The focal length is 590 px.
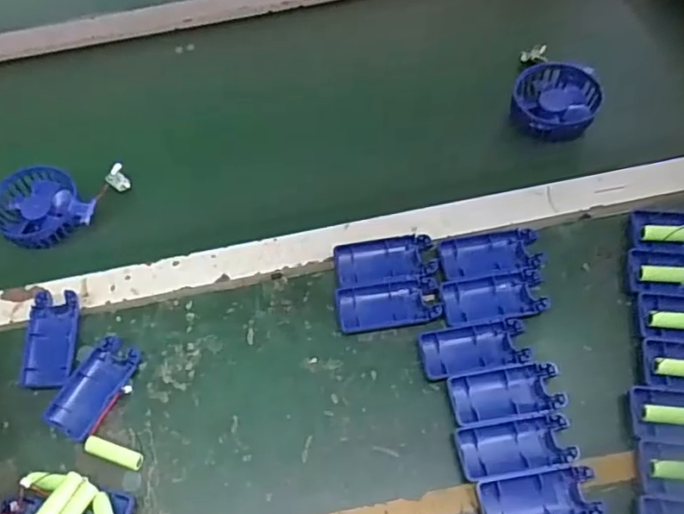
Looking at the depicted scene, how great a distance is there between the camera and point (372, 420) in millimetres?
506

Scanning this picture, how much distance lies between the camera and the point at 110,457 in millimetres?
473

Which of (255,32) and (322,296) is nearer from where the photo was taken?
(322,296)

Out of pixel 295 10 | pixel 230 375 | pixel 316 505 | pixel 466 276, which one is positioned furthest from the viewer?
pixel 295 10

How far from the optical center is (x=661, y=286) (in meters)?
0.571

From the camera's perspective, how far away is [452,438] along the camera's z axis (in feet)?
1.620

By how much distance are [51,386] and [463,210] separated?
0.436 metres

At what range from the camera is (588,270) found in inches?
23.04

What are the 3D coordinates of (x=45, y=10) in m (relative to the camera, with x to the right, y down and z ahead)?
(-0.434, -0.353, 0.884)

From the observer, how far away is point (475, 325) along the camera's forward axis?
1.755 ft

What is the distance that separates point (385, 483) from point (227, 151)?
17.47 inches

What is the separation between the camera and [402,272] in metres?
0.575

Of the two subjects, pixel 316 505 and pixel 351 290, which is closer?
pixel 316 505

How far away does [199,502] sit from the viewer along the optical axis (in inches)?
18.37

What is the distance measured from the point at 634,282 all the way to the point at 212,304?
39.2 centimetres

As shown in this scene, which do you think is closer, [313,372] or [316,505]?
[316,505]

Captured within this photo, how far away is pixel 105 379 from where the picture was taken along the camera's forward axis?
1.689 ft

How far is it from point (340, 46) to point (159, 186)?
1.140 ft

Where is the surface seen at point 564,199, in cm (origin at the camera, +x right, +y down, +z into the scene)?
(21.7, -5.2, 61.8)

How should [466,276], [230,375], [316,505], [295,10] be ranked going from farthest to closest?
[295,10] > [466,276] > [230,375] > [316,505]

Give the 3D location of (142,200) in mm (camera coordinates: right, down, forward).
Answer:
(-215, -59, 634)

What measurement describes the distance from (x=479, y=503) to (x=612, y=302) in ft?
0.764

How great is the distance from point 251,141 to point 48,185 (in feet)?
0.862
